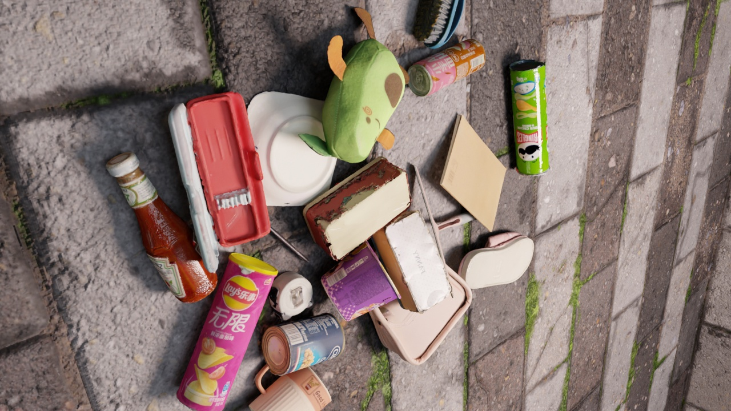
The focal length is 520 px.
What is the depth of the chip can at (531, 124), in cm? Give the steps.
Edges: (527, 60), (531, 175)
Real size across the view: about 24.0 cm
Size in pixels = sqrt((531 - 527)^2 + (175 - 60)^2) = 115 px
Distance from the camera = focal length * real size / size in pixels = 520 * 24.0 / 115 = 108.5 cm
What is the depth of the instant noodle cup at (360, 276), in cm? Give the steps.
Edges: (349, 253), (380, 306)
Real size across the view: about 10.0 cm
Size in pixels = sqrt((380 - 349)^2 + (306 - 253)^2) = 61 px
Distance from the camera = focal length * real size / size in pixels = 520 * 10.0 / 61 = 85.2 cm
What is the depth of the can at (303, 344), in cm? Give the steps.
Edges: (263, 355), (342, 329)
Real size across the view: about 13.1 cm
Size in pixels = sqrt((342 - 263)^2 + (355 - 329)^2) = 83 px
Distance from the camera = focal length * real size / size in pixels = 520 * 13.1 / 83 = 82.1 cm
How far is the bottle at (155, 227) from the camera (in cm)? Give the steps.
Edges: (118, 154), (201, 300)
Real size across the view: about 20.5 cm
Size in pixels = sqrt((201 - 118)^2 + (300 - 154)^2) = 168 px
Distance from the camera = focal length * real size / size in pixels = 520 * 20.5 / 168 = 63.5 cm
